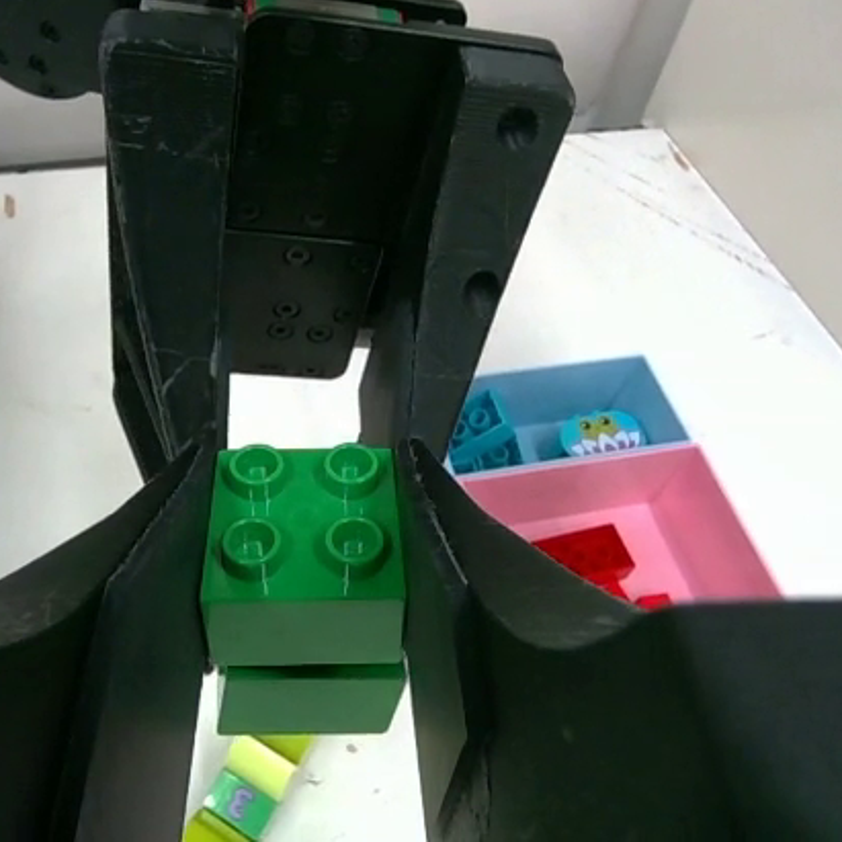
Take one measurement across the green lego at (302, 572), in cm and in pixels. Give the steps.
Actual span ≈ 3.6 cm
Endpoints: (300, 452), (304, 665)
Span in pixels = √((304 − 300)² + (665 − 452)²) = 213 px
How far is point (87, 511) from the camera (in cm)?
52.3
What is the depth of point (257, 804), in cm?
38.8
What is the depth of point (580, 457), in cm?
49.8
